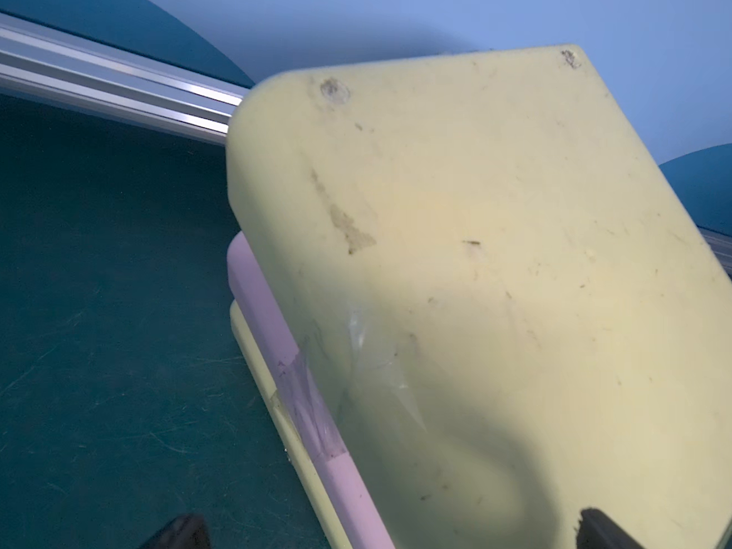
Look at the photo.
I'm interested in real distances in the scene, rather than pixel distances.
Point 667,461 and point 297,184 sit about 5.8 in from each other.
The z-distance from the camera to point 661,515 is 4.2 in.
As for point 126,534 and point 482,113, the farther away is point 126,534.
